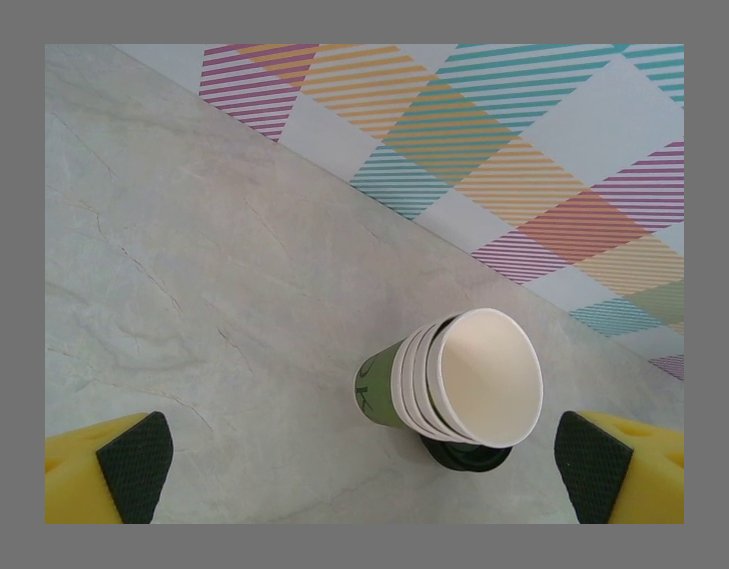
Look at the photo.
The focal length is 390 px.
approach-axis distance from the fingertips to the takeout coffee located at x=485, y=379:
17 centimetres.
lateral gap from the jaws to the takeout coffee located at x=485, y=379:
10 centimetres to the right.
